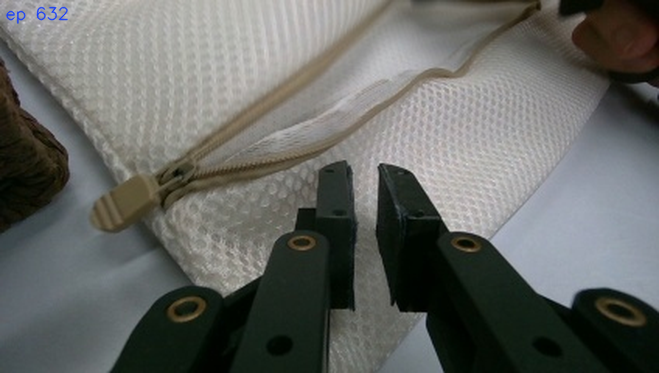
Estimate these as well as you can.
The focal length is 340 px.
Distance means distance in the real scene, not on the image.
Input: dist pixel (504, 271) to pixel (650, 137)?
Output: Roughly 20.7 centimetres
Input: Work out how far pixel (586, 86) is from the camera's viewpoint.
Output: Roughly 19.3 centimetres
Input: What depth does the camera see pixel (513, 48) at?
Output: Roughly 19.0 centimetres
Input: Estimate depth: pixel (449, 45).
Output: Roughly 18.1 centimetres
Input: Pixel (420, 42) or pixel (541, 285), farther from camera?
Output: Pixel (420, 42)
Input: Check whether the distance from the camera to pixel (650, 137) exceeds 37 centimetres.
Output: No
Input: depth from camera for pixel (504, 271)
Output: Roughly 6.1 centimetres
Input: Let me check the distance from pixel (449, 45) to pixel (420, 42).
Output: Roughly 1.9 centimetres
